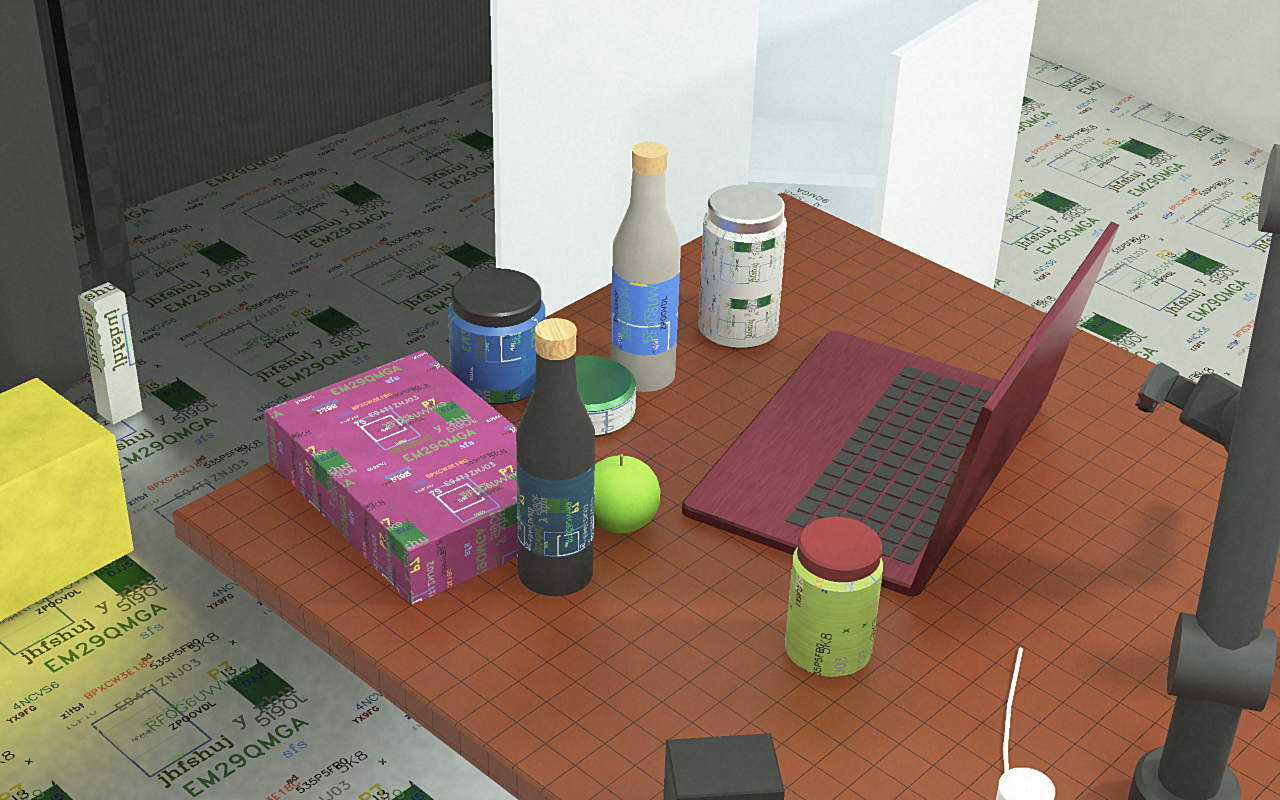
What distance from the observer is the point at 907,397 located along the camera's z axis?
1.712 metres

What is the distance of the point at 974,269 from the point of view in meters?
2.490

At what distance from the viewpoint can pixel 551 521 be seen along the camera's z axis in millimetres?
1455

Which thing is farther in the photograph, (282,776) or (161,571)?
(161,571)

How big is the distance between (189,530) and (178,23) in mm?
2134

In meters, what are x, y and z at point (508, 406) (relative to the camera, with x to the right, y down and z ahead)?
(-0.118, 0.006, 1.707)

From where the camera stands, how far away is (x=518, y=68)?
2413 mm

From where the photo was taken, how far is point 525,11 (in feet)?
7.768

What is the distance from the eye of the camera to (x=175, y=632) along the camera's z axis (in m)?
2.636

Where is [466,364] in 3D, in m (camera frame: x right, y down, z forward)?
(-0.154, -0.031, 1.687)

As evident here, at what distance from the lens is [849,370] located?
174.7cm

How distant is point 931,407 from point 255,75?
2.284m

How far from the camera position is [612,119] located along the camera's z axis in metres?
2.447

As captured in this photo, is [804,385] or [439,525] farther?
[804,385]

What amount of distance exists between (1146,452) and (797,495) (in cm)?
32.6

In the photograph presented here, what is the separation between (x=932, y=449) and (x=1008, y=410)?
0.178 meters

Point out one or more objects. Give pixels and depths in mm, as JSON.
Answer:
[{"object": "bottle", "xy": [555, 471], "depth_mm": 1428}]

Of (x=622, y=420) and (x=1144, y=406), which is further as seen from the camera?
(x=622, y=420)
